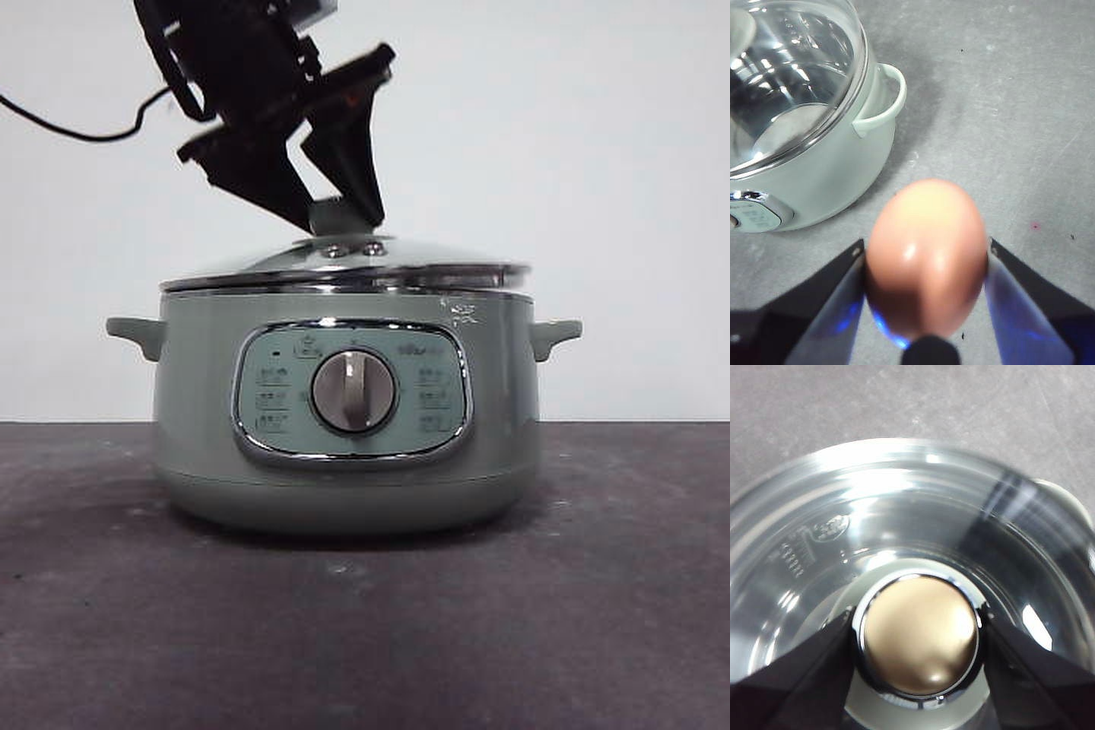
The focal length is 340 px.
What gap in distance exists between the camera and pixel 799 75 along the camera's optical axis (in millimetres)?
421

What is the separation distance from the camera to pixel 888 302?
0.103m

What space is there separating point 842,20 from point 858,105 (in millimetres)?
112

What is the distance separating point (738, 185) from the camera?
28.2 cm

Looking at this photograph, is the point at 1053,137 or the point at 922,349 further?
the point at 1053,137

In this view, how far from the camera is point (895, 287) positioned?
10.1 centimetres

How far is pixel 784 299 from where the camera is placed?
0.086m

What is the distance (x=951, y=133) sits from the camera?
0.429m

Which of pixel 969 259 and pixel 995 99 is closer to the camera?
pixel 969 259

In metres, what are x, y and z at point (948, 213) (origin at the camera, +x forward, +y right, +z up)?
(0.109, 0.012, -0.010)

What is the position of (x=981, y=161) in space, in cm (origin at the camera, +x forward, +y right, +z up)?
(40.4, 8.2, 2.5)

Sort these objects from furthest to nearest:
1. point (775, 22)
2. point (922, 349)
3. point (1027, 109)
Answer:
point (1027, 109) → point (775, 22) → point (922, 349)

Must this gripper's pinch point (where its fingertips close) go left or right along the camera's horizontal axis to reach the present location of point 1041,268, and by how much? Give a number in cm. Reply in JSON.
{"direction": "right", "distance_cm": 12.3}

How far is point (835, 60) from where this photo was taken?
0.394 metres

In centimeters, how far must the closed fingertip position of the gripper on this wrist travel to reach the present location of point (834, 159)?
19.7

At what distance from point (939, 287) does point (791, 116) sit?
390mm

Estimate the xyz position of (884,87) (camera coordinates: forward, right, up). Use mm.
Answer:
(350, -28, 96)

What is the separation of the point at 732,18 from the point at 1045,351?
1.053ft

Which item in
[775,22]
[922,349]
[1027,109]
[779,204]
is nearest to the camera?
[922,349]

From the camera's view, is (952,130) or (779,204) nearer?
(779,204)

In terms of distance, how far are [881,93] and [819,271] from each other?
264 millimetres

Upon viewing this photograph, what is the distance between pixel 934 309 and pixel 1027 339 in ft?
0.085

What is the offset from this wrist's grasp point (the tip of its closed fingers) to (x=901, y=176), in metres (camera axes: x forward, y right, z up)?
(0.278, -0.018, 0.033)

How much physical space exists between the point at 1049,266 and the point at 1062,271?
1.3cm

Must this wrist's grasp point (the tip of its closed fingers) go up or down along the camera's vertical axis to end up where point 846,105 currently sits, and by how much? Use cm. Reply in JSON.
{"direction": "up", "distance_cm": 9.1}

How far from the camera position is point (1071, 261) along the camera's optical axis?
33.7cm

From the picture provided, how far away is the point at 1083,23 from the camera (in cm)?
47.9
